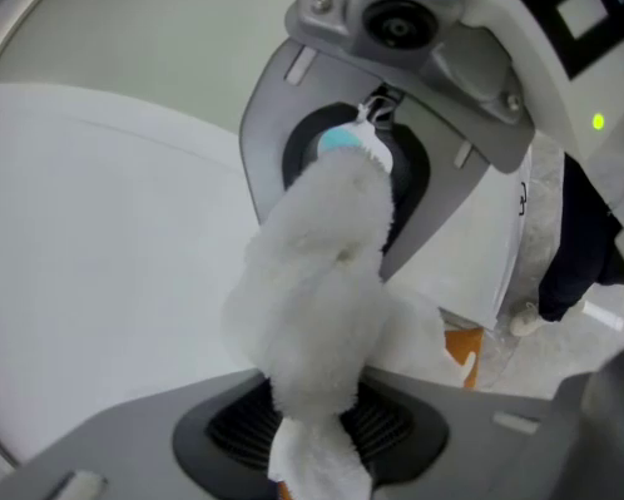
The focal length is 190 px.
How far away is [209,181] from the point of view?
1.446 feet

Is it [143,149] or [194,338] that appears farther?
[194,338]

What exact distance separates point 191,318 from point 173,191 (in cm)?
36.2

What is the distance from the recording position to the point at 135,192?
355 millimetres

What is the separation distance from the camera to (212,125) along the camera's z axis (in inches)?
16.30

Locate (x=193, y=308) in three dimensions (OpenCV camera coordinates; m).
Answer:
(-0.344, 0.165, 0.470)

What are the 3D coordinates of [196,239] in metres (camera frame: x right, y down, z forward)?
(-0.304, -0.033, 0.449)

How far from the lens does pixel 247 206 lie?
499 mm

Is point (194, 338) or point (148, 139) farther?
point (194, 338)

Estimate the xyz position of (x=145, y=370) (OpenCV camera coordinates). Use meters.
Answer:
(-0.545, 0.381, 0.409)

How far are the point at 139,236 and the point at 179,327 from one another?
28.7cm

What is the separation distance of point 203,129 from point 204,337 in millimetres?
598

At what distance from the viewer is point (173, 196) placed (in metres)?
0.404

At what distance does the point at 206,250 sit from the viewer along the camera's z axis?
46.5 centimetres

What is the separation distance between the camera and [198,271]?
46.4 cm

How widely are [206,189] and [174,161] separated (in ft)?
0.362

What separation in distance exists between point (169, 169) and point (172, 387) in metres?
0.705

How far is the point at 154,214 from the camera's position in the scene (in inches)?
15.27

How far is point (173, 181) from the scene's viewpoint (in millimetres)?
397

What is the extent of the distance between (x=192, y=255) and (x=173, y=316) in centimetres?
19.6
